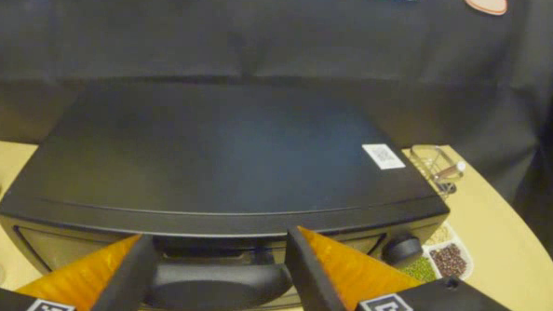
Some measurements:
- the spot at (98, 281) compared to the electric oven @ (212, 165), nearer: the spot at (98, 281)
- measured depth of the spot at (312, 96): 0.35 m
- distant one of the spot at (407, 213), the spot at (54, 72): the spot at (54, 72)
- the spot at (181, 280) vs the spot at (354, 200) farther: the spot at (354, 200)
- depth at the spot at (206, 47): 0.41 m
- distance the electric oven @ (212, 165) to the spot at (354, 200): 0.11 m
